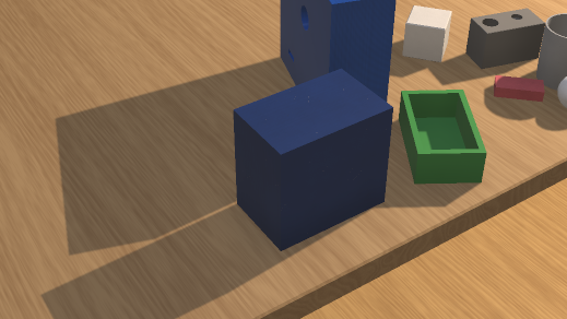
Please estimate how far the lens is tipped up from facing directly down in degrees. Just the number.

51

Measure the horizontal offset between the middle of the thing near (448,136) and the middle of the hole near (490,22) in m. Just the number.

0.189

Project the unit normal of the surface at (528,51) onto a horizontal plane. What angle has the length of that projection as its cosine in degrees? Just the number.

0

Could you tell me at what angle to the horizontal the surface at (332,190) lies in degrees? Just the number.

90

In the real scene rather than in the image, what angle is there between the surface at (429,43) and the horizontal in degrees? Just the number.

90

